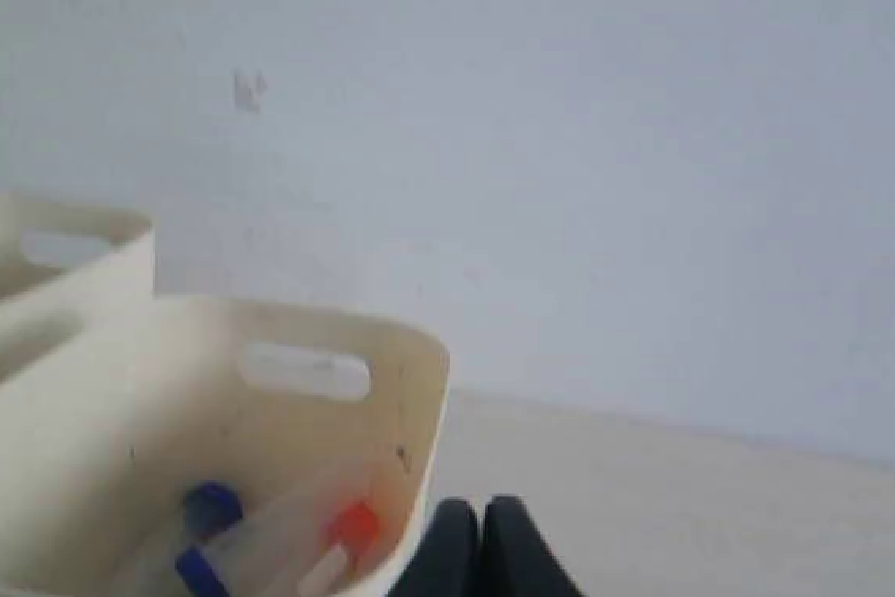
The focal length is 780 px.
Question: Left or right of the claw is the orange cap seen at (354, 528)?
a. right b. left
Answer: b

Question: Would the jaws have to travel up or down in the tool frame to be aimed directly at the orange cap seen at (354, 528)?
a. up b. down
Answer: b

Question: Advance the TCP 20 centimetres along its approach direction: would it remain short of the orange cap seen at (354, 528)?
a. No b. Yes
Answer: b

